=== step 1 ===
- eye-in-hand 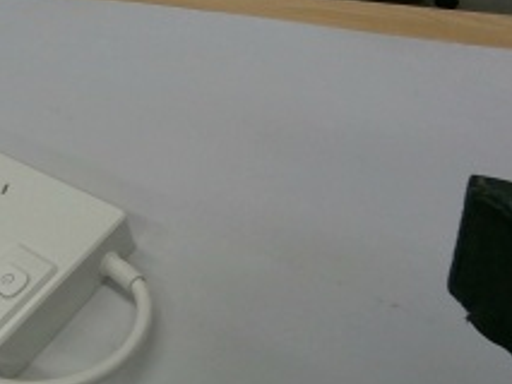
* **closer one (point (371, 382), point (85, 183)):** Point (371, 382)
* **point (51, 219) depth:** 0.241 m
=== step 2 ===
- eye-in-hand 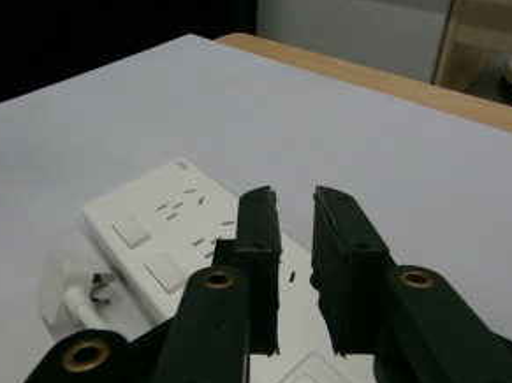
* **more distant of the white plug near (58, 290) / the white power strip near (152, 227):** The white power strip
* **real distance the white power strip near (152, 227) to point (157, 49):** 0.387 m
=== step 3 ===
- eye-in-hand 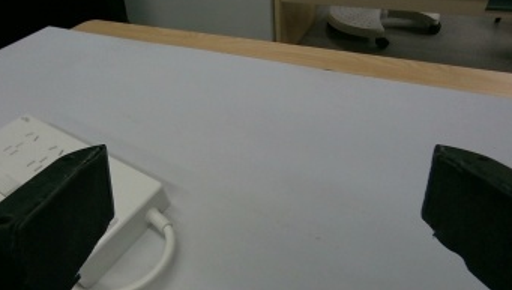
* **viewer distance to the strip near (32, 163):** 0.282 m
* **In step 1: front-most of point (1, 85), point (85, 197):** Point (85, 197)
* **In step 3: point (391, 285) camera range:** 0.214 m
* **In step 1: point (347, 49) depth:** 0.399 m
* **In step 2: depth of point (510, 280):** 0.228 m
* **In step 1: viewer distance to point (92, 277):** 0.235 m
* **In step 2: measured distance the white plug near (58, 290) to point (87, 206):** 0.076 m
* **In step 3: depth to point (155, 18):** 1.632 m
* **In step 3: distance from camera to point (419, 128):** 0.326 m
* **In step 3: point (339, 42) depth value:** 1.740 m
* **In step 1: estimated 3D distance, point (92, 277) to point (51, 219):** 0.035 m
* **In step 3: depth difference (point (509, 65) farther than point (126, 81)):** 1.051 m
